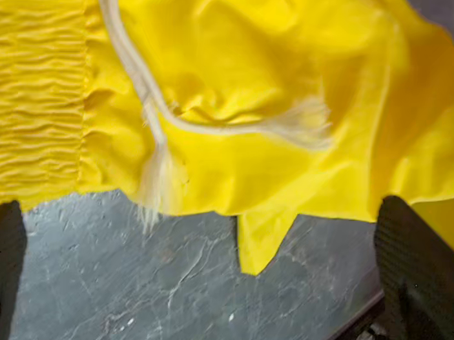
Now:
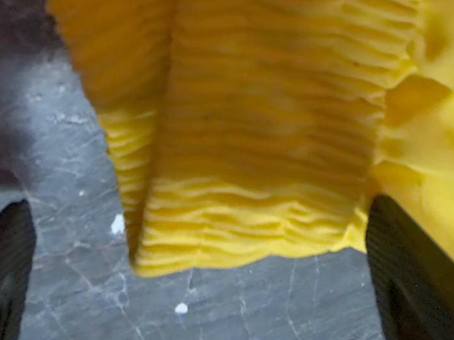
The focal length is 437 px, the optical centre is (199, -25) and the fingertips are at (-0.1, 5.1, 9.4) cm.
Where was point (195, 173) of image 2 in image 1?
out of view
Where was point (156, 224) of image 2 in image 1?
out of view
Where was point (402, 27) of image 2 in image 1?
[80, 66]
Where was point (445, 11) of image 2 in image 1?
[98, 59]
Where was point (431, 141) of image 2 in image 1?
[106, 115]
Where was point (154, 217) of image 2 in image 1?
out of view
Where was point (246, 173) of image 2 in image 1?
[23, 148]
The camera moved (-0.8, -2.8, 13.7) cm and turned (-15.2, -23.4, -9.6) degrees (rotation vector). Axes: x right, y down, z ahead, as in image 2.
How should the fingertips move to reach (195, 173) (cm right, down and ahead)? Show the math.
Match in image 1: out of view, so can't triangulate
Depth ≈ 8.2 cm
Right of the camera ≈ -0.1 cm
Down from the camera ≈ 3.5 cm
From the fingertips = (right, down, depth) - fingertips = (-0.1, 3.5, 8.2) - (-0.1, 5.1, 9.4) = (0.0, -1.6, -1.2) cm
If I closed now, would that point be between the fingertips? no
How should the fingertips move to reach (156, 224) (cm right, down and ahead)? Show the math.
Match in image 1: out of view, so can't triangulate
Depth ≈ 8.8 cm
Right of the camera ≈ -0.9 cm
Down from the camera ≈ 4.7 cm
From the fingertips = (right, down, depth) - fingertips = (-0.9, 4.7, 8.8) - (-0.1, 5.1, 9.4) = (-0.8, -0.4, -0.6) cm
If I closed now, would that point be between the fingertips? yes
